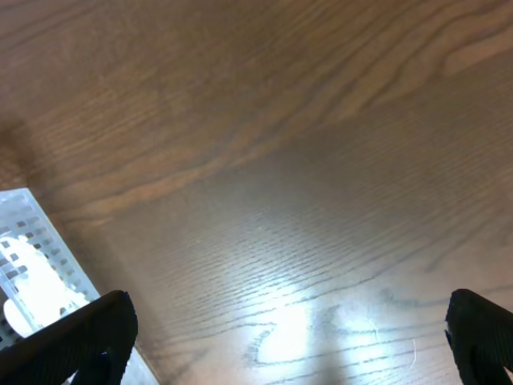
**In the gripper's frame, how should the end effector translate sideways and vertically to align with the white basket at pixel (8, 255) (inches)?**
left by 10.0 inches; down by 4.4 inches

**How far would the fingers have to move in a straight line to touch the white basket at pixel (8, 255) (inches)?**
13.2 inches

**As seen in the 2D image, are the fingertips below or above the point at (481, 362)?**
above

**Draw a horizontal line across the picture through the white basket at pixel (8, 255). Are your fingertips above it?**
no

